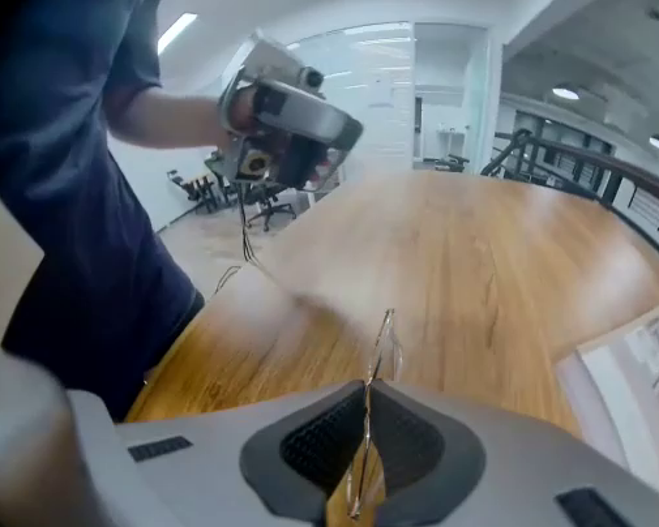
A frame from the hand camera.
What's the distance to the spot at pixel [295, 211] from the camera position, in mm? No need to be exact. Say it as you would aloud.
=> two thousand six hundred forty-two millimetres
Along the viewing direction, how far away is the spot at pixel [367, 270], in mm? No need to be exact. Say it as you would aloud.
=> two hundred fifty-three millimetres
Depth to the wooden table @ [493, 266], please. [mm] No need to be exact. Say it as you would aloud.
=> two hundred eight millimetres
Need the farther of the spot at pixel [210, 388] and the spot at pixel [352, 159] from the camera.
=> the spot at pixel [352, 159]
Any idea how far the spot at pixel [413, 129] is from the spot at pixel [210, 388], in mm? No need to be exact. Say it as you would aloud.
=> three thousand fifteen millimetres
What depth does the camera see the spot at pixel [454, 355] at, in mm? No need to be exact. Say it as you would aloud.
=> one hundred thirty-seven millimetres
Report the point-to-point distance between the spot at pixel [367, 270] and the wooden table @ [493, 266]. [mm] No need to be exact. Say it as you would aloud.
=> one hundred seventy-four millimetres
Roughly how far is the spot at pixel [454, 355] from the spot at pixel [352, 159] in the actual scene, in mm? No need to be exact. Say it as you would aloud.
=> three thousand one hundred sixty-three millimetres
